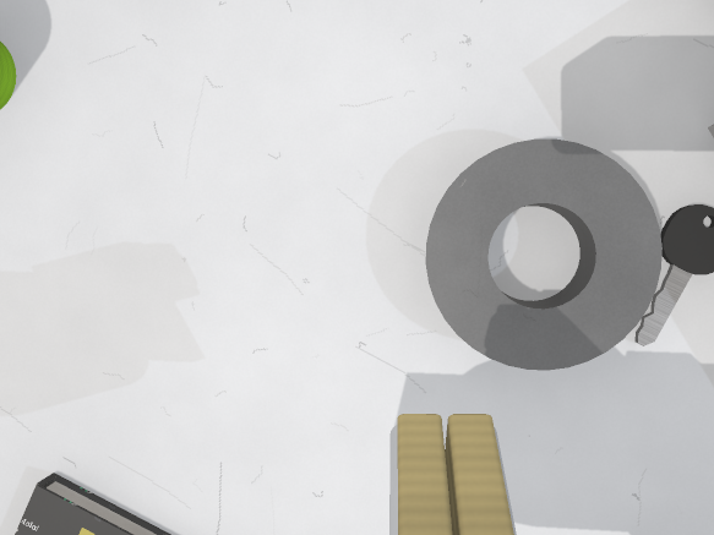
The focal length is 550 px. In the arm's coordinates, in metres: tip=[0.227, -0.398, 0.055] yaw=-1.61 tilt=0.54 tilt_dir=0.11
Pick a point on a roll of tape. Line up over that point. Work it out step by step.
Roll of tape: at (600, 273)
Going straight down, the gripper lands at: (441, 346)
Offset right in the picture ≈ 0.047 m
Offset up in the picture ≈ 0.027 m
Picture right, in the arm's axes = (cos(yaw), sin(yaw)) = (cos(-1.61), sin(-1.61)) = (-0.039, -0.999)
Picture up, in the arm's axes = (-sin(yaw), cos(yaw)) = (0.999, -0.039)
Move = offset right × picture right + offset up × picture up = 0.047 × (-0.039, -0.999) + 0.027 × (0.999, -0.039) = (0.025, -0.048) m
New position = tip + move = (0.227, -0.398) + (0.025, -0.048) = (0.252, -0.446) m
Distance to move = √(0.025² + (-0.048)²) = 0.054 m
Already lined up (within 0.02 m)? 0.054 ≥ 0.02, so no
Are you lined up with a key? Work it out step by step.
Key: at (687, 260)
Going straight down, the gripper lands at: (441, 346)
Offset right in the picture ≈ 0.079 m
Offset up in the picture ≈ 0.030 m
Picture right, in the arm's axes = (cos(yaw), sin(yaw)) = (cos(-1.61), sin(-1.61)) = (-0.039, -0.999)
Picture up, in the arm's axes = (-sin(yaw), cos(yaw)) = (0.999, -0.039)
Move = offset right × picture right + offset up × picture up = 0.079 × (-0.039, -0.999) + 0.030 × (0.999, -0.039) = (0.027, -0.080) m
New position = tip + move = (0.227, -0.398) + (0.027, -0.080) = (0.254, -0.478) m
Distance to move = √(0.027² + (-0.080)²) = 0.084 m
Lined up (within 0.02 m)? 0.084 ≥ 0.02, so no
